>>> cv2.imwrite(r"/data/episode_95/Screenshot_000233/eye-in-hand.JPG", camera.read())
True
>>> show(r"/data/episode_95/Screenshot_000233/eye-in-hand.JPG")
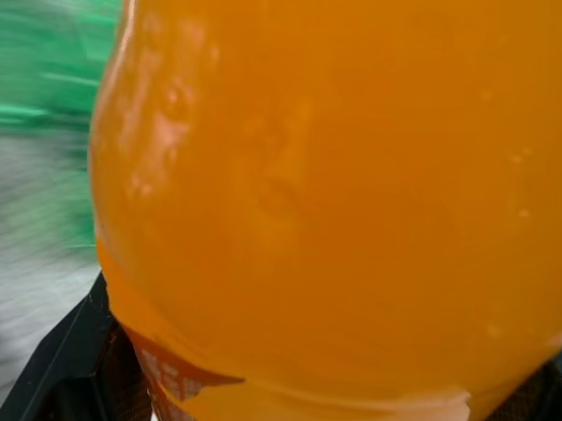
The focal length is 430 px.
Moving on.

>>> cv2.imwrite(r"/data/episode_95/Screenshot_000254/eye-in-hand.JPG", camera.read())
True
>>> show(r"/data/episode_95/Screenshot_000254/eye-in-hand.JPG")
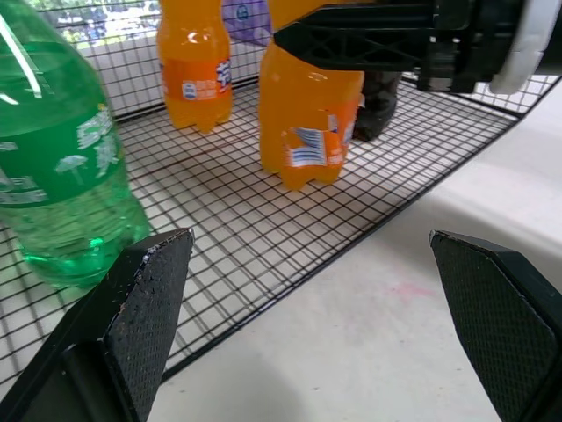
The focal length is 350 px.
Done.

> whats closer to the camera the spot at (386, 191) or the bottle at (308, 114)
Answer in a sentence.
Measured from the camera, the closer of the spot at (386, 191) and the bottle at (308, 114) is the bottle at (308, 114).
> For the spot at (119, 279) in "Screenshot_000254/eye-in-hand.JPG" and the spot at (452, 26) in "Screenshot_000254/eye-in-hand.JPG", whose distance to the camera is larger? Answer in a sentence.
Of the spot at (119, 279) in "Screenshot_000254/eye-in-hand.JPG" and the spot at (452, 26) in "Screenshot_000254/eye-in-hand.JPG", the more distant from the viewpoint is the spot at (452, 26) in "Screenshot_000254/eye-in-hand.JPG".
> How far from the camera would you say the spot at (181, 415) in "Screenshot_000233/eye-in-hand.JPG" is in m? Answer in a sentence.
The estimated depth of the spot at (181, 415) in "Screenshot_000233/eye-in-hand.JPG" from the camera is 0.059 meters.
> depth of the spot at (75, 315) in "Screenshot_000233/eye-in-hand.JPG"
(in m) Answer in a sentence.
Along the camera's viewing axis, the spot at (75, 315) in "Screenshot_000233/eye-in-hand.JPG" is 0.067 meters out.
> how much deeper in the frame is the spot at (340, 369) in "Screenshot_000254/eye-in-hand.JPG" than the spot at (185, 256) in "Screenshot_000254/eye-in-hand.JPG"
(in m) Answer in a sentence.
Compared with the spot at (185, 256) in "Screenshot_000254/eye-in-hand.JPG", the spot at (340, 369) in "Screenshot_000254/eye-in-hand.JPG" is farther from the lens by 0.062 meters.
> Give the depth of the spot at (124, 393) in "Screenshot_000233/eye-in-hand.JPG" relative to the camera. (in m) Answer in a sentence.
The z-distance from the camera to the spot at (124, 393) in "Screenshot_000233/eye-in-hand.JPG" is 0.066 meters.
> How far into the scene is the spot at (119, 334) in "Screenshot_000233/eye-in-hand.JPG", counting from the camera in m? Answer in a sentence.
The z-distance from the camera to the spot at (119, 334) in "Screenshot_000233/eye-in-hand.JPG" is 0.064 meters.
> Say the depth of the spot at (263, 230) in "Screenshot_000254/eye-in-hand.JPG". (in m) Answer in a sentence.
The estimated depth of the spot at (263, 230) in "Screenshot_000254/eye-in-hand.JPG" from the camera is 0.230 meters.
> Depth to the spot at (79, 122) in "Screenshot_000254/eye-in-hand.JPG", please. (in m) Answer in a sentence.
The spot at (79, 122) in "Screenshot_000254/eye-in-hand.JPG" has a depth from the camera of 0.138 meters.
